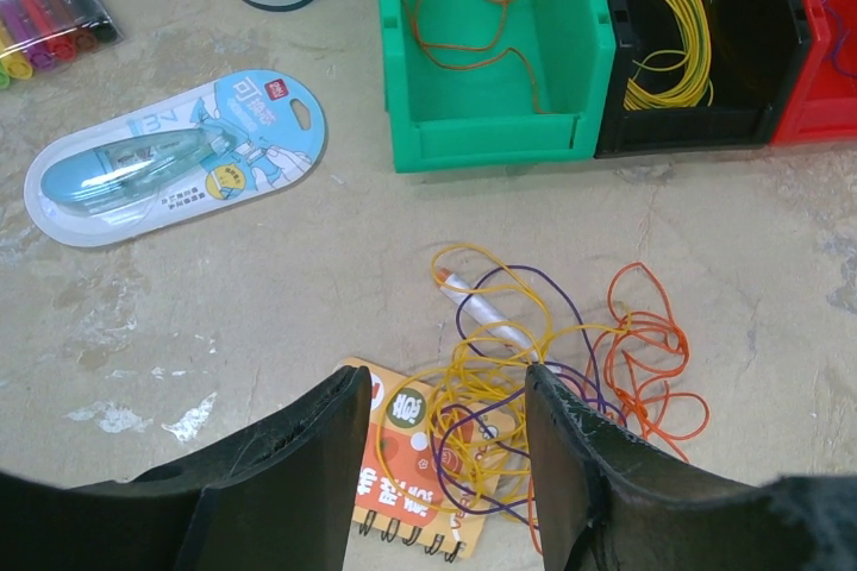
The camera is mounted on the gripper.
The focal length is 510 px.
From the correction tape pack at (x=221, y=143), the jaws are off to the right as seen in the photo.
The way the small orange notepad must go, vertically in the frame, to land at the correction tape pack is up.
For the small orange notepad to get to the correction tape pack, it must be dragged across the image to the left.
